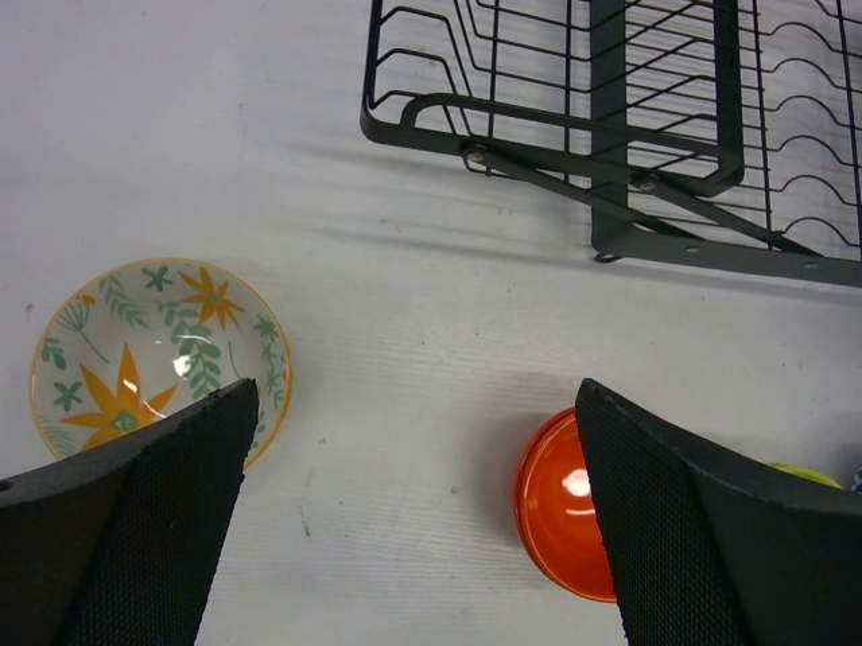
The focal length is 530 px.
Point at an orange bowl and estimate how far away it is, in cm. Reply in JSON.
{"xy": [555, 514], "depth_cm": 32.3}
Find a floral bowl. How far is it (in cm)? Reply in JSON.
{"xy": [163, 330], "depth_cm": 30.1}
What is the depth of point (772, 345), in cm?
41.8
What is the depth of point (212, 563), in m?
0.121
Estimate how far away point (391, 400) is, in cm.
34.9
